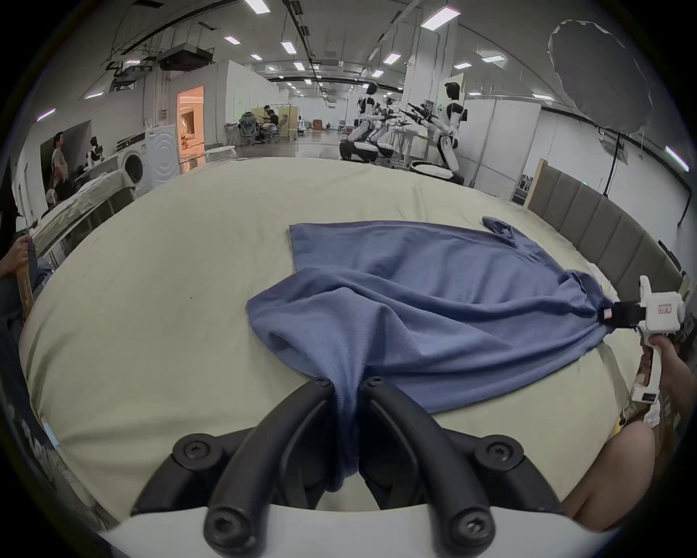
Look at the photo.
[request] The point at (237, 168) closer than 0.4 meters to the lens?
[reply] nope
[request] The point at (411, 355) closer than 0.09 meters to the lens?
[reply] nope
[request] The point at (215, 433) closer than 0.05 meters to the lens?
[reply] nope
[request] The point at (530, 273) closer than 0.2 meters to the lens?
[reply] nope
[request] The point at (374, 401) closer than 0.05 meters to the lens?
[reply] nope
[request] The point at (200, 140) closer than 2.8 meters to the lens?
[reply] nope
